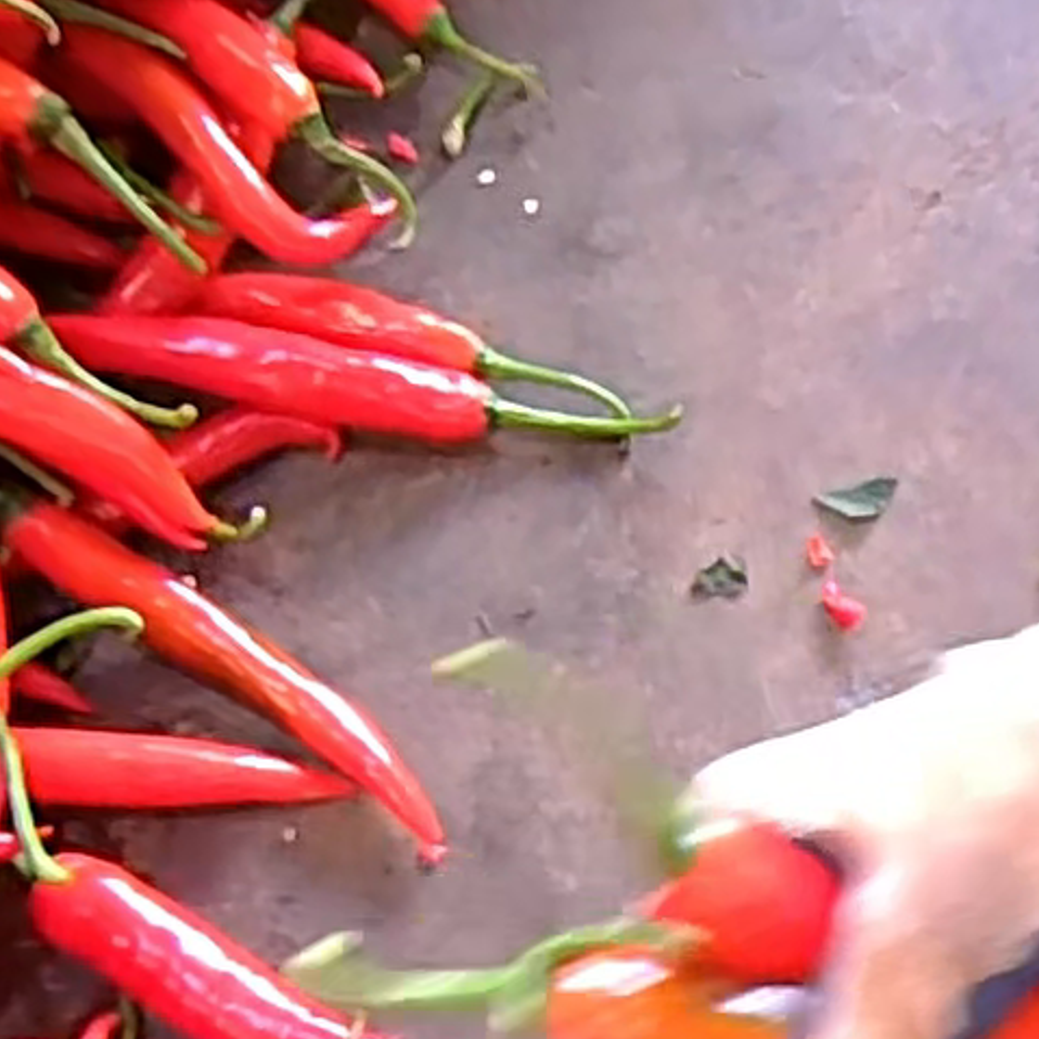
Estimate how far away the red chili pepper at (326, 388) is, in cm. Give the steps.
Endpoints: (53, 322), (619, 439)
Actual size ≈ 15.5 cm
Size in the image = √((619 − 53)² + (439 − 322)²) = 578 px
Focal length ≈ 1470 px
Depth = focal length × actual size / size in the image = 1470 × 15.5 / 578 = 39.4 cm
